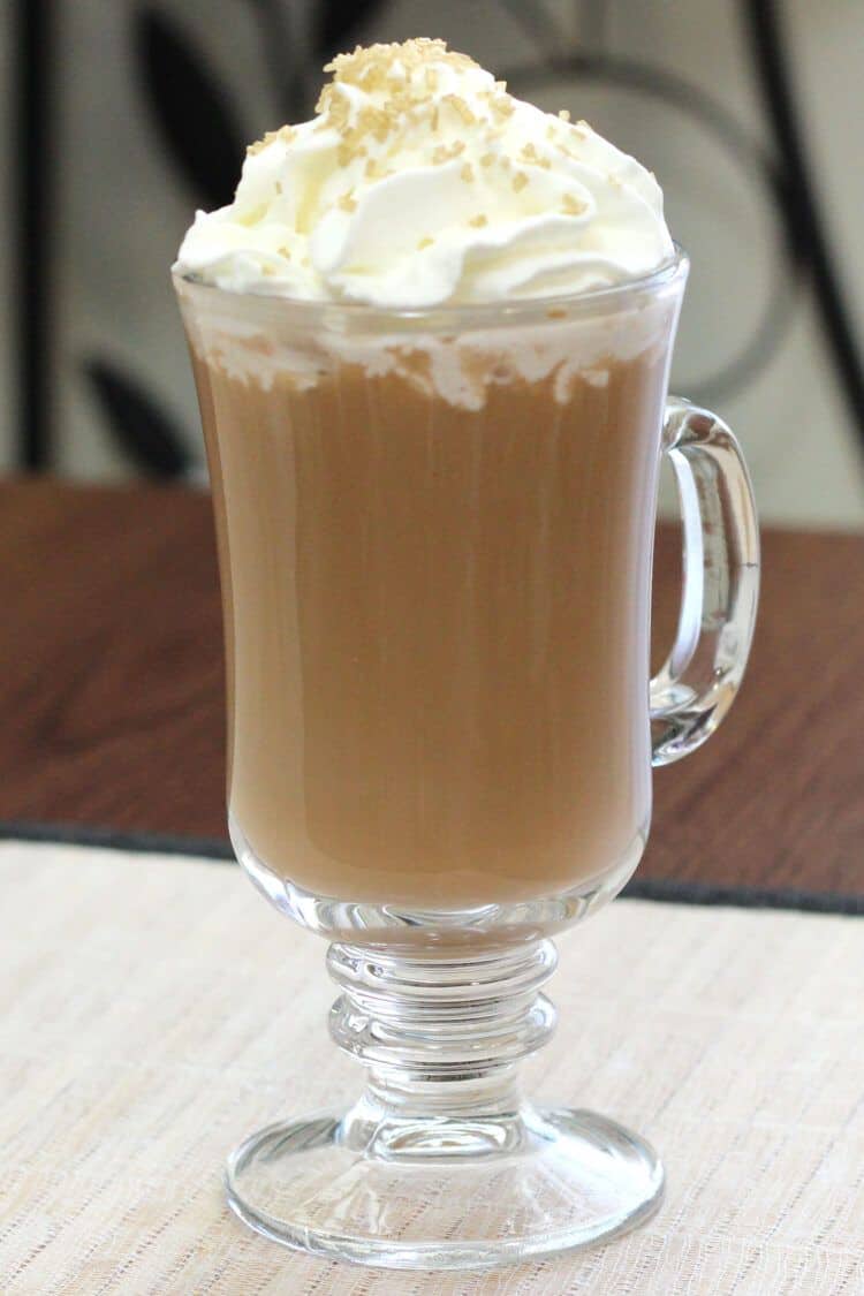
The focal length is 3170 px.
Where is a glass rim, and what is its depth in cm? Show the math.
Position in the image: (462, 309)
Opposite edges: (175, 281), (684, 278)
Size in pixels = √((684 - 175)² + (281 - 278)²) = 509 px
Actual size ≈ 7.1 cm
Distance = focal length · actual size / size in pixels = 3170 · 7.1 / 509 = 44.2 cm
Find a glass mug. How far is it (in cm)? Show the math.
Position in the image: (455, 718)
Opposite edges: (439, 1263), (470, 307)
Size in pixels = √((470 - 439)² + (1263 - 307)²) = 957 px
Actual size ≈ 14.1 cm
Distance = focal length · actual size / size in pixels = 3170 · 14.1 / 957 = 46.7 cm
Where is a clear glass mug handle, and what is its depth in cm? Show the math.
Position in the image: (707, 583)
Opposite edges: (695, 749), (715, 415)
Size in pixels = √((715 - 695)² + (749 - 415)²) = 335 px
Actual size ≈ 5.3 cm
Distance = focal length · actual size / size in pixels = 3170 · 5.3 / 335 = 50.2 cm
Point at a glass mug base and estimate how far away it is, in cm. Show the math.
Position in the image: (439, 1098)
Opposite edges: (416, 915), (462, 1265)
Size in pixels = √((462 - 416)² + (1265 - 915)²) = 353 px
Actual size ≈ 5.4 cm
Distance = focal length · actual size / size in pixels = 3170 · 5.4 / 353 = 48.5 cm
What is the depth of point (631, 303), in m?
0.451
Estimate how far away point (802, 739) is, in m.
0.645
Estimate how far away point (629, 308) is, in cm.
45.1
